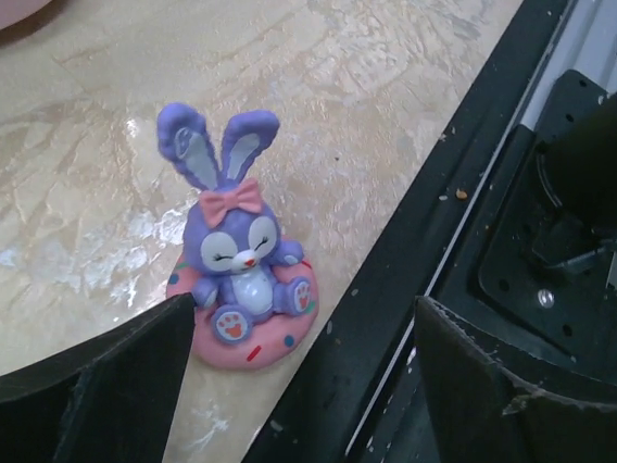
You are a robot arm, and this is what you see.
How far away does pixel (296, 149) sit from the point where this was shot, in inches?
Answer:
Pixel (296, 149) sits about 8.9in away.
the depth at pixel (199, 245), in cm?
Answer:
Somewhere near 14.4cm.
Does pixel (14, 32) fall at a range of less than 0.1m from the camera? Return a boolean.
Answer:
false
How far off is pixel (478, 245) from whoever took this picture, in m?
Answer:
Its depth is about 0.224m.
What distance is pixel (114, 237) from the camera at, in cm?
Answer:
18.5cm.
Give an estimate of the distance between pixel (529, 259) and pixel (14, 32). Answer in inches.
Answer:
The distance is about 11.1in.
